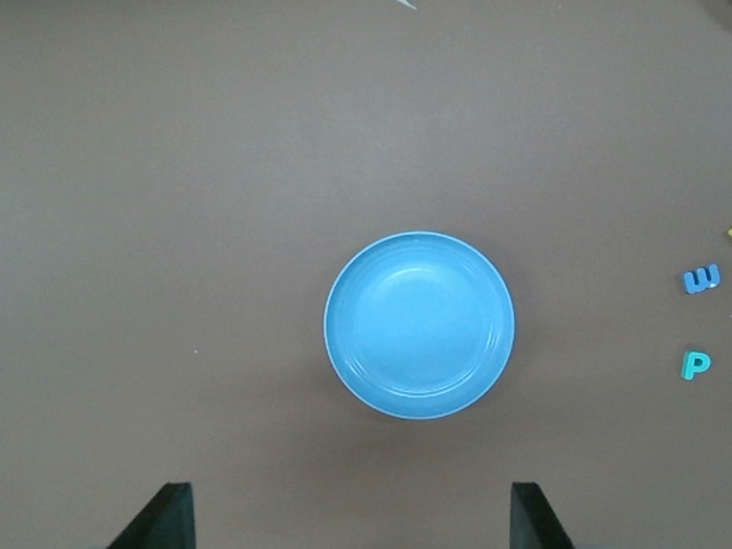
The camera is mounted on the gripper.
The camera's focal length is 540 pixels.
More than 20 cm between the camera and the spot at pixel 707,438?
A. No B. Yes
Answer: B. Yes
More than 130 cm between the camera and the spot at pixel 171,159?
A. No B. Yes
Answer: A. No
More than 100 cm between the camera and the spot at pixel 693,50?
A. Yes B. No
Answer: B. No
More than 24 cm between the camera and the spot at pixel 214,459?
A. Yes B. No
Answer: A. Yes
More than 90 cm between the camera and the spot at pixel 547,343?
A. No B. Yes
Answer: A. No
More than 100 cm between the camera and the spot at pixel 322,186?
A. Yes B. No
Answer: B. No
